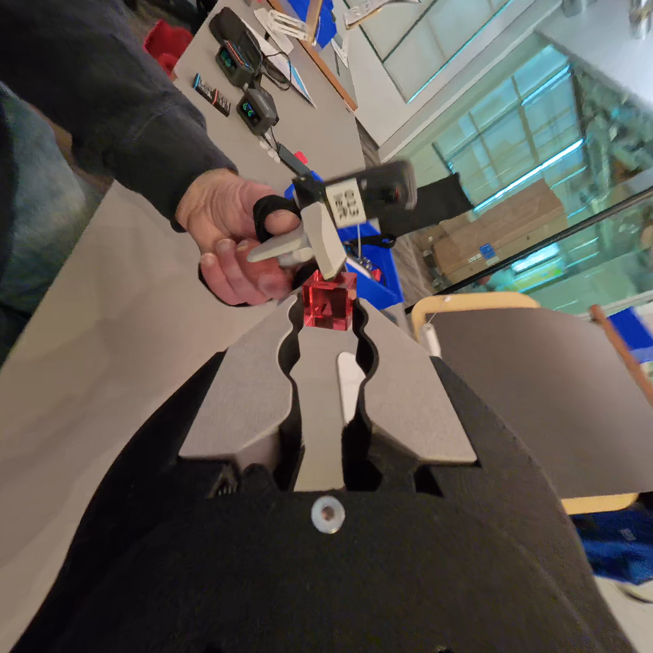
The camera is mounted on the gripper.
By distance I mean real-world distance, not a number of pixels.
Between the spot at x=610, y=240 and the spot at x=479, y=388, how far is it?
5.71 meters
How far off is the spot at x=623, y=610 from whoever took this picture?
2.47 meters
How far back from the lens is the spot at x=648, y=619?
2.37 meters
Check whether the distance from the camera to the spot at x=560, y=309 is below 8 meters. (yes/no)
Yes
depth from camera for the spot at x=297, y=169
0.75 meters
